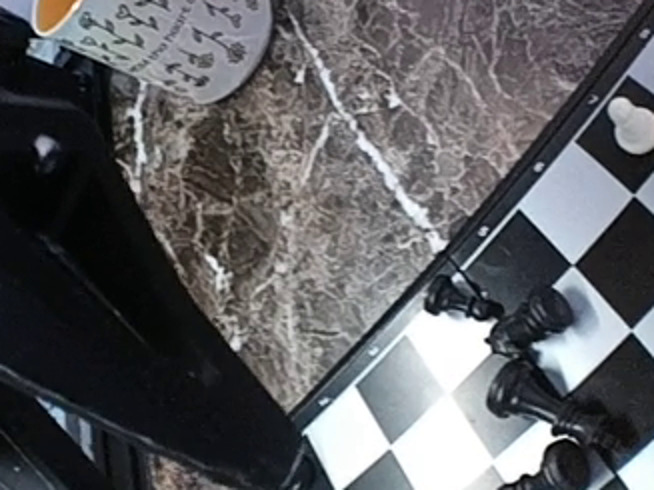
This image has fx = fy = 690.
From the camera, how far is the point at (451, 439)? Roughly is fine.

9 in

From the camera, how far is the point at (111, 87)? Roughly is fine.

21 in

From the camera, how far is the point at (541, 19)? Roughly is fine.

11 in

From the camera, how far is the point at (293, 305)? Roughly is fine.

13 in

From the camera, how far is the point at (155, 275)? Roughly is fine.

4 in

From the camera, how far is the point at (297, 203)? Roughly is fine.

14 in

